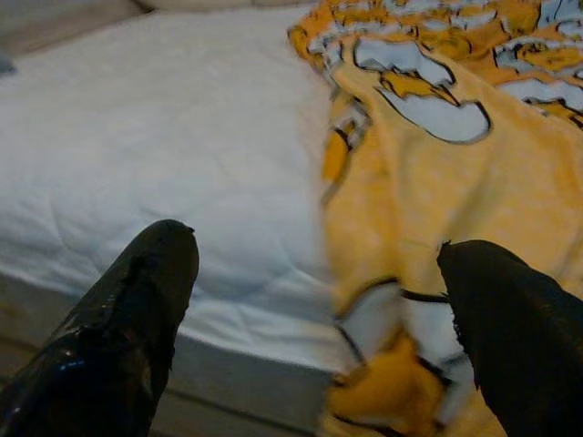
Point (270,260) appears at a camera distance of 34.2cm.
Comparing how far point (414,76) and point (260,341) are from the camera, the farther is point (414,76).
Of point (214,117) and point (557,191), nearest the camera position is point (557,191).
